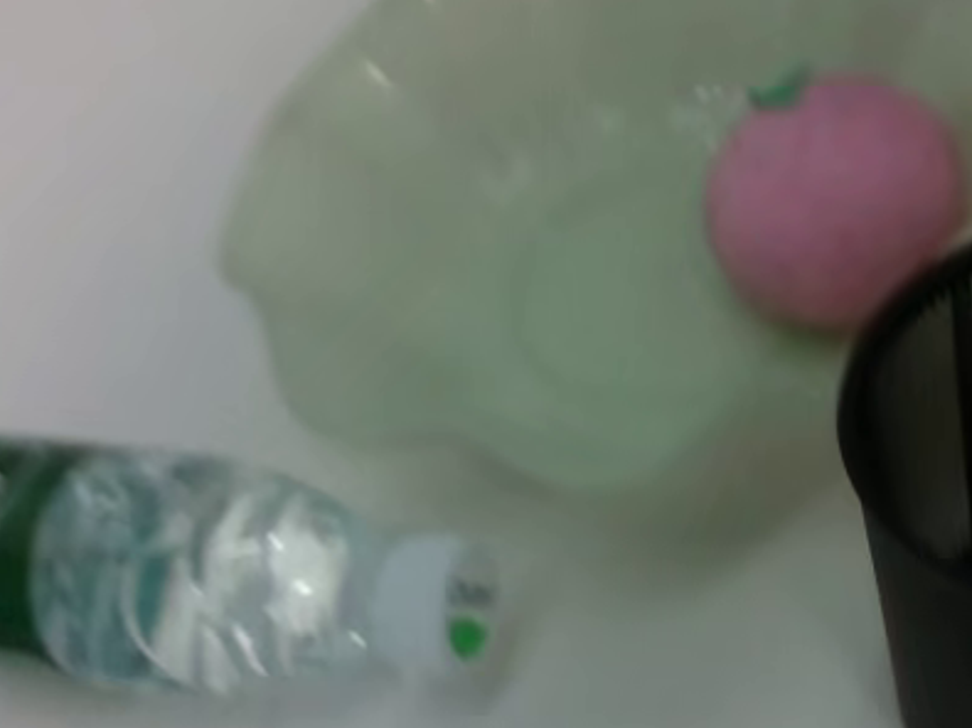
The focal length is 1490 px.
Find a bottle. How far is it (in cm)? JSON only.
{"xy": [141, 569], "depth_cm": 33.8}
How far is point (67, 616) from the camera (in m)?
0.34
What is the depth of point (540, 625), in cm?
37.1
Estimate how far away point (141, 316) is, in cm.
47.4
